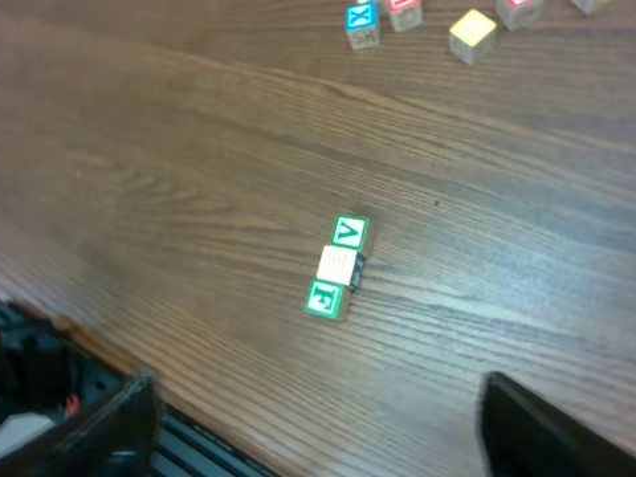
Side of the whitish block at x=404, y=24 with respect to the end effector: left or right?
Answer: right
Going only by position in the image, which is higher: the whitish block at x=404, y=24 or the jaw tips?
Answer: the whitish block at x=404, y=24
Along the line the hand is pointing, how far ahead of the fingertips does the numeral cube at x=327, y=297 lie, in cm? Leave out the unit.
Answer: 24.0
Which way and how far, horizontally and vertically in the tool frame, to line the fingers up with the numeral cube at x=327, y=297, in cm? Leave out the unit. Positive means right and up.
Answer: 0.8, -12.8
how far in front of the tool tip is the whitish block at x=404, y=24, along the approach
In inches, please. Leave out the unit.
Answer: 16.5
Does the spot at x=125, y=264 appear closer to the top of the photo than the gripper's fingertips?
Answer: yes
